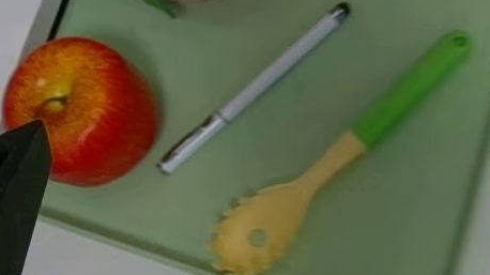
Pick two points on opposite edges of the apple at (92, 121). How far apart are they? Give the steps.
Real span ≈ 8.1 cm
Edges: (26, 55), (136, 165)
Span in pixels = √((136 − 26)² + (165 − 55)²) = 156 px
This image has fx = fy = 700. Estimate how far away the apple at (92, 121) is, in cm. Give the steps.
Distance from the camera = focal length × real span ÷ span in pixels = 700 × 8.1 ÷ 156 = 36.3 cm
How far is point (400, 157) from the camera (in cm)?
36.5
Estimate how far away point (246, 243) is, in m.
0.38
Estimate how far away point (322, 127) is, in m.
0.38
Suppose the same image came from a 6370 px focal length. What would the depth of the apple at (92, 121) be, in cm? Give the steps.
Distance from the camera = focal length × real span ÷ span in pixels = 6370 × 8.1 ÷ 156 = 330.8 cm
